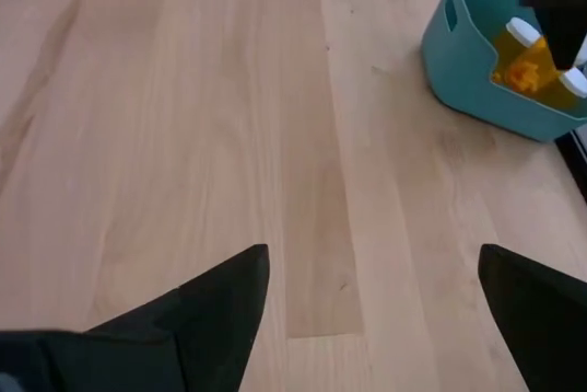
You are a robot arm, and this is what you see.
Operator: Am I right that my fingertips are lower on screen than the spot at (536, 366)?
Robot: no
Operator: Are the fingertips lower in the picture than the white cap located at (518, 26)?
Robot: yes
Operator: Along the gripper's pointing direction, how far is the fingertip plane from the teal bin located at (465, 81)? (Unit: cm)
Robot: around 25.1 centimeters
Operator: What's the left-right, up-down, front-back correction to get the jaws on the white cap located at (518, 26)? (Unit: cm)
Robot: right by 18.0 centimeters, up by 9.3 centimeters and forward by 32.1 centimeters
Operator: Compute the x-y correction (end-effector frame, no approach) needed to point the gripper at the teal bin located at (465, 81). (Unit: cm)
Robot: right by 10.6 centimeters and up by 4.0 centimeters
